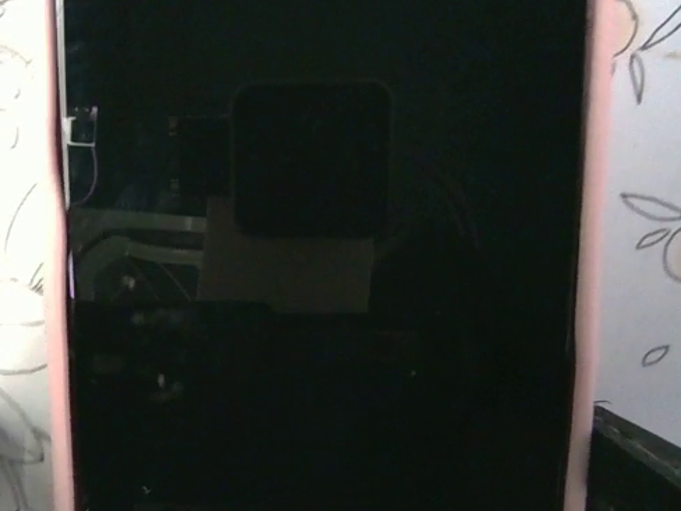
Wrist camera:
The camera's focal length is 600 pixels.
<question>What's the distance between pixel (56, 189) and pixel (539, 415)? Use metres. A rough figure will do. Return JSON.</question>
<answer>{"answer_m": 0.08}</answer>
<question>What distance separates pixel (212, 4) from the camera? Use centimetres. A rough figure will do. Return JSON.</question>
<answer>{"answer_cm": 8}</answer>
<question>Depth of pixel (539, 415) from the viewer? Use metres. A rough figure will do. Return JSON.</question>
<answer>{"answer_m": 0.10}</answer>
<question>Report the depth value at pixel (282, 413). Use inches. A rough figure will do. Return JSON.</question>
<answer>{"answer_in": 4}</answer>
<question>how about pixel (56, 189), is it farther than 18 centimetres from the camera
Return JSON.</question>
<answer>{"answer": false}</answer>
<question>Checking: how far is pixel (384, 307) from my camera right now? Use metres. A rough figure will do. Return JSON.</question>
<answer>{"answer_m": 0.09}</answer>
